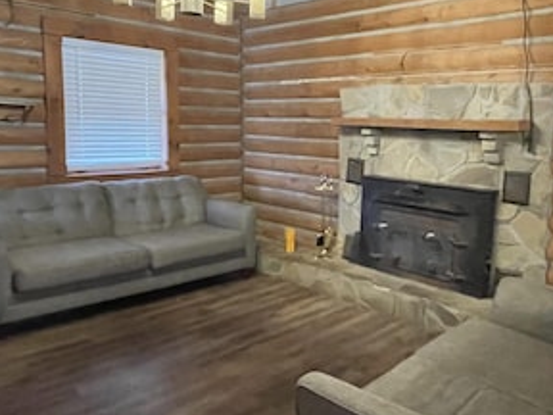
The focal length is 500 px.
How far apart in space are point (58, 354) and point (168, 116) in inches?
101

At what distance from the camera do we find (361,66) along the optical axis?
4.20 metres

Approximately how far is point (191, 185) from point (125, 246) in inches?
45.7

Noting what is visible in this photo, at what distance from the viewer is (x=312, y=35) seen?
4.60m

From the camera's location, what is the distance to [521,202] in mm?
3205

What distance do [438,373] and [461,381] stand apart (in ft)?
0.30

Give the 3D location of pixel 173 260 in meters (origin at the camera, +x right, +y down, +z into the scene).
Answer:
(-0.76, 0.40, 4.01)

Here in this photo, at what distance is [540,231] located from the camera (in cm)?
315

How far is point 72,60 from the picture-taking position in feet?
14.6

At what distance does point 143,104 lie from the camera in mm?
4894

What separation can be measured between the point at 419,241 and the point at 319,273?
2.89 ft

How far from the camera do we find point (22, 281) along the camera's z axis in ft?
11.2

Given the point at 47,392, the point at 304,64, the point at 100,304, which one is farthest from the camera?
the point at 304,64

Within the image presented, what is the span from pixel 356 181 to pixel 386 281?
0.93 m

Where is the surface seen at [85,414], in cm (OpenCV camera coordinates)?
(-89, 99, 258)

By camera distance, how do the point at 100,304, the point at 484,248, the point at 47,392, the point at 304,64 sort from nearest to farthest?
the point at 47,392, the point at 484,248, the point at 100,304, the point at 304,64

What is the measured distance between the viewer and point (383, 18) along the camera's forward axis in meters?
3.98

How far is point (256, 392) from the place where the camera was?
2696 millimetres

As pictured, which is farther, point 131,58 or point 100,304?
point 131,58

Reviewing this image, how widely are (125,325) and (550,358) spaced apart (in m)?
2.67

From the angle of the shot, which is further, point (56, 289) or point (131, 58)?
point (131, 58)

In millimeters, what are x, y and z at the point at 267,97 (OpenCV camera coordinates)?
(-47, -1155, 5181)

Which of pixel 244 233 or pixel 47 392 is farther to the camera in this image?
pixel 244 233
